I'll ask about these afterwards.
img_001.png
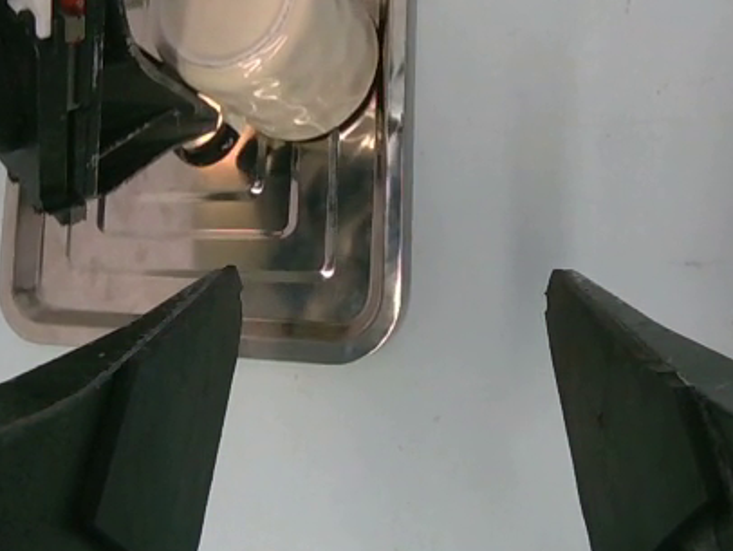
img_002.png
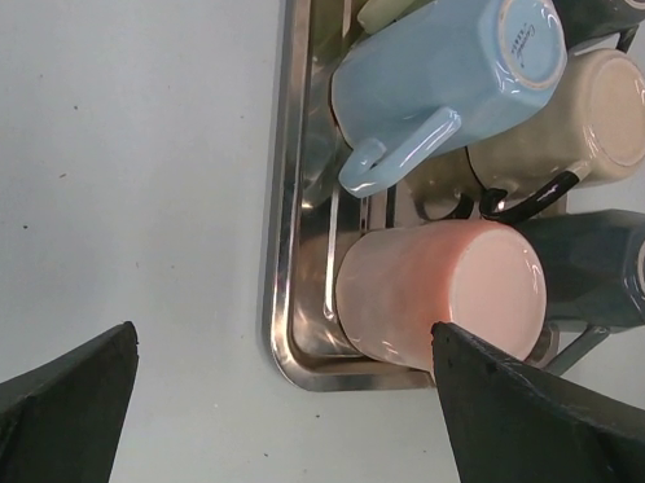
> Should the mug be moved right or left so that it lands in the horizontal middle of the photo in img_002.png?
Left
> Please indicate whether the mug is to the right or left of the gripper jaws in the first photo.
Left
